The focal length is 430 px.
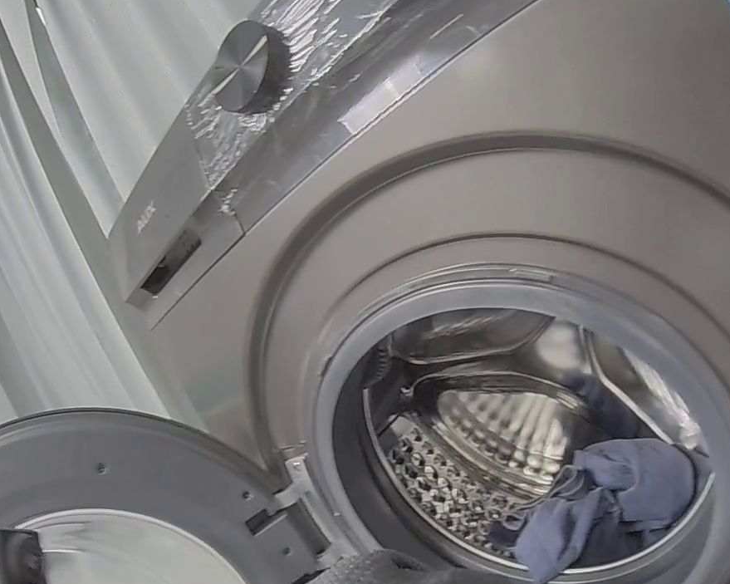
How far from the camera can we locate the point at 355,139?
0.242m

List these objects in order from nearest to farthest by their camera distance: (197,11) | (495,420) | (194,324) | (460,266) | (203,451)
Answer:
(460,266) < (203,451) < (194,324) < (495,420) < (197,11)

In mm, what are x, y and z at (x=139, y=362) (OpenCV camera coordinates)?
(-742, 215, 1294)

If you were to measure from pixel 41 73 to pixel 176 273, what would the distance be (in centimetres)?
154.1

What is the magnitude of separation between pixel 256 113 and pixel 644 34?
0.702 feet

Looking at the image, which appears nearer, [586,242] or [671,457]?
[586,242]

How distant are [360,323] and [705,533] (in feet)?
0.893

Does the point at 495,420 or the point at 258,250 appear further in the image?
the point at 495,420

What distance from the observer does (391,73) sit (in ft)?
0.722

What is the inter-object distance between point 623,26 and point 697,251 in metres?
0.104

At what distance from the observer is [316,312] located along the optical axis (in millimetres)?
313

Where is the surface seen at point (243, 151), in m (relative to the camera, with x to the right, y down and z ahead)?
(-0.078, -0.094, 0.277)

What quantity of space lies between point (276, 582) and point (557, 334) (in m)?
0.411

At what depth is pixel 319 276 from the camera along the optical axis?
30.0cm

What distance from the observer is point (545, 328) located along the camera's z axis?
19.67 inches

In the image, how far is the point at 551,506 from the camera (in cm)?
37.7

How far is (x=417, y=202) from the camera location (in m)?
0.247

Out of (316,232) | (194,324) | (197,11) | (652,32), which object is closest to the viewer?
(652,32)

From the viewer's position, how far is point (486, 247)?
0.775ft

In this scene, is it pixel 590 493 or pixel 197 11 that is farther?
pixel 197 11

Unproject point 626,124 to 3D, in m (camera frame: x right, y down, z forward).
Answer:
(0.115, -0.077, 0.174)

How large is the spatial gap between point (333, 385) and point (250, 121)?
0.636ft

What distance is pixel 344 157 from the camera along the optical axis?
25.0 centimetres
